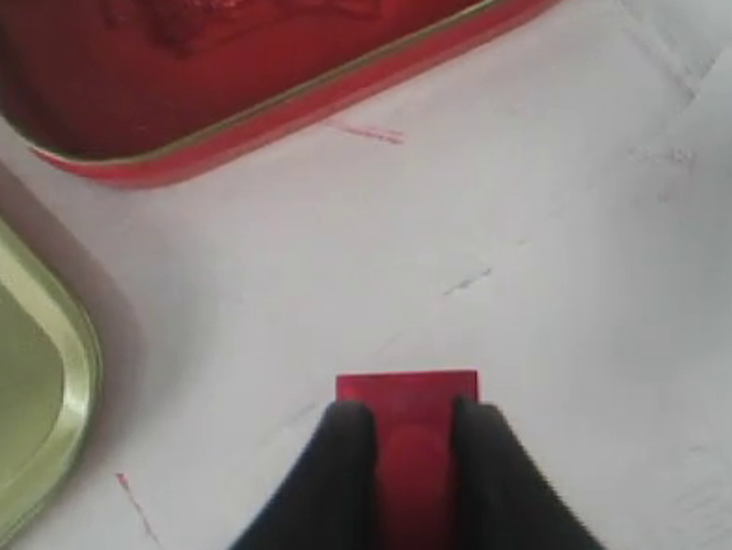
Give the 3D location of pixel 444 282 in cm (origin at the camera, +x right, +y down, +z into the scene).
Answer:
(1.6, 0.2, 18.8)

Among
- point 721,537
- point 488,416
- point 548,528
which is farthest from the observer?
point 721,537

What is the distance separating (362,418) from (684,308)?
103 millimetres

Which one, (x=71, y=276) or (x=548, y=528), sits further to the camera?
(x=71, y=276)

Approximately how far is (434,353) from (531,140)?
5.0cm

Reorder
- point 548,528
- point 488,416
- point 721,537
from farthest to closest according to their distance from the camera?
point 721,537, point 488,416, point 548,528

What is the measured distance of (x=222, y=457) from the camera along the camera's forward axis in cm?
18.2

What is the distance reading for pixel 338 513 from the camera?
0.09 meters

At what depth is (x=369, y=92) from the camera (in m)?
0.19

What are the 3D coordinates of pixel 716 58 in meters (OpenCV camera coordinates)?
(0.077, -0.047, 0.197)

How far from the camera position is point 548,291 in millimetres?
188

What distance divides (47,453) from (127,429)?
0.58 inches

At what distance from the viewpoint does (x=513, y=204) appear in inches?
7.54

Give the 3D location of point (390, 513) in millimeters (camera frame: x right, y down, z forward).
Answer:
(3, 25, 98)

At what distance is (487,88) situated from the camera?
19.6 cm

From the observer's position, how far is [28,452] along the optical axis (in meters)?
0.18

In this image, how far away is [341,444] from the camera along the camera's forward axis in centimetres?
10.3

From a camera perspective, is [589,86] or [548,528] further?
[589,86]

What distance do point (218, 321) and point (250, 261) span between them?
0.54 inches

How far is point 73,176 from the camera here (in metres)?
0.19

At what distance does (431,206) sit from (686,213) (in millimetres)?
54

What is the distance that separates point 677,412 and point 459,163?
0.220 feet

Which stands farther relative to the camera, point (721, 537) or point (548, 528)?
point (721, 537)
